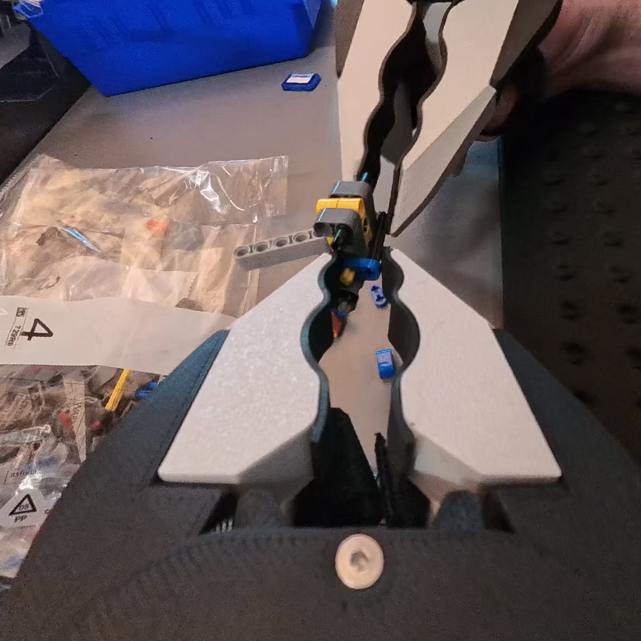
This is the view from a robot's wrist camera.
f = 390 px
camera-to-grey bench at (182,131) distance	39.4cm.
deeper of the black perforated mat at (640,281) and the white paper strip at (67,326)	The white paper strip.
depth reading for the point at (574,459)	6.3cm.
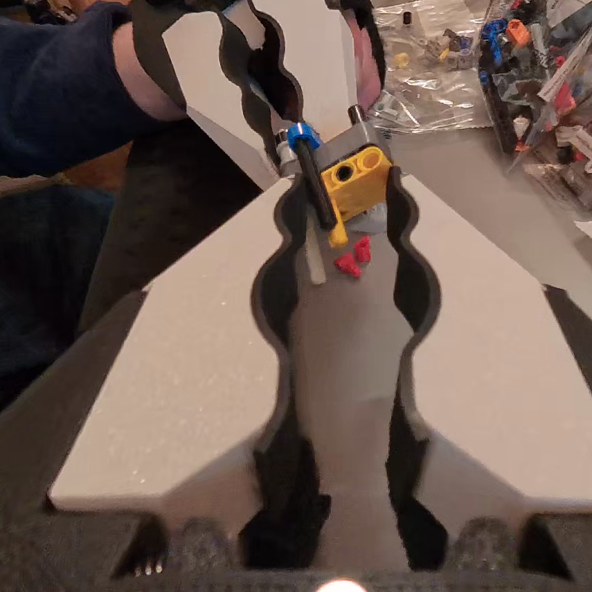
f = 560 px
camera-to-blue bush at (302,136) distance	15.4cm.
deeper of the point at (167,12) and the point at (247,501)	The point at (167,12).
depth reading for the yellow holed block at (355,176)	14.1cm.
